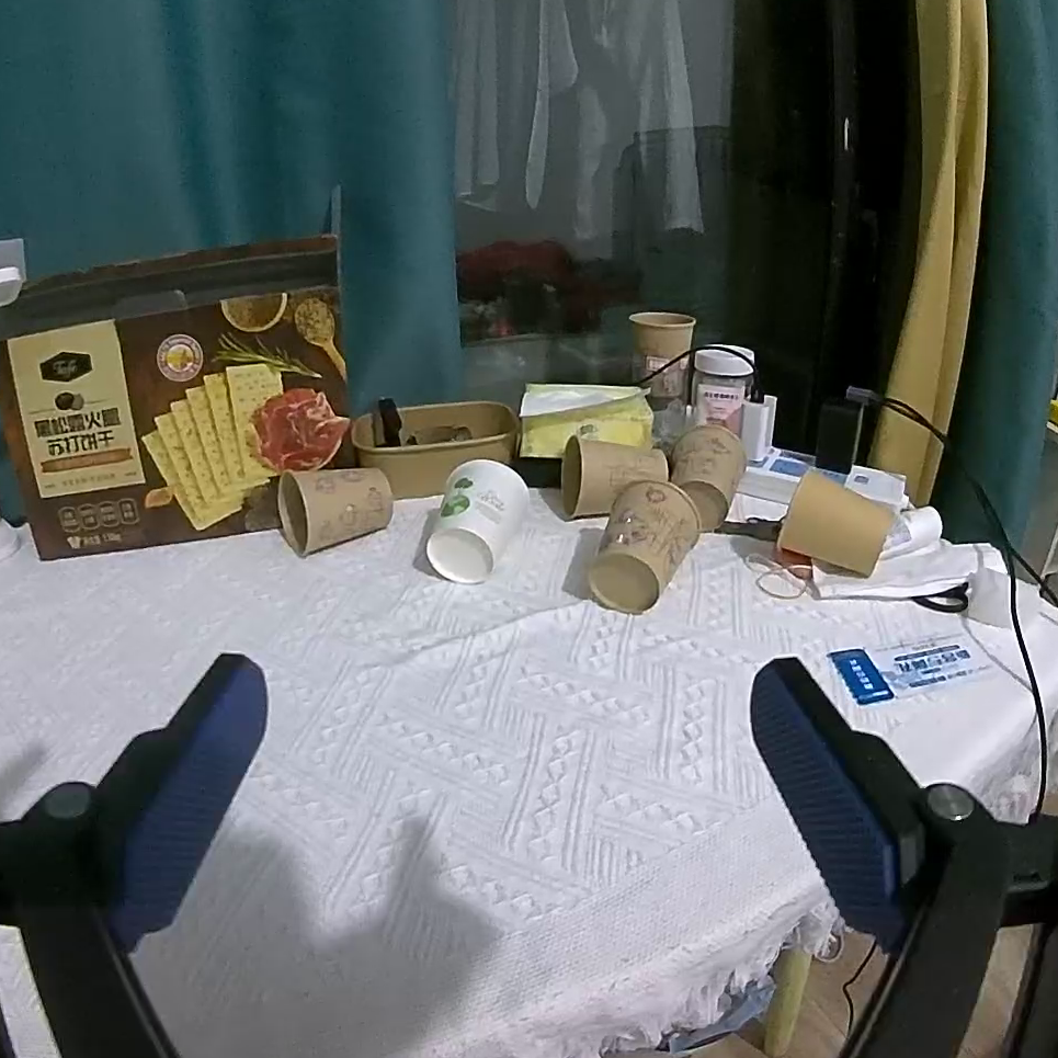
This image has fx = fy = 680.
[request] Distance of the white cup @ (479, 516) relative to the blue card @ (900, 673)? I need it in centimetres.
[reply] 33.8 cm
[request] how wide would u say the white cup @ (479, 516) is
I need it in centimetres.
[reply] 6.3 cm
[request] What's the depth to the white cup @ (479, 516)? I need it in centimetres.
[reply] 52.6 cm
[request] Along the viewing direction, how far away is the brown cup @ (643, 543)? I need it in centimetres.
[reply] 47.2 cm
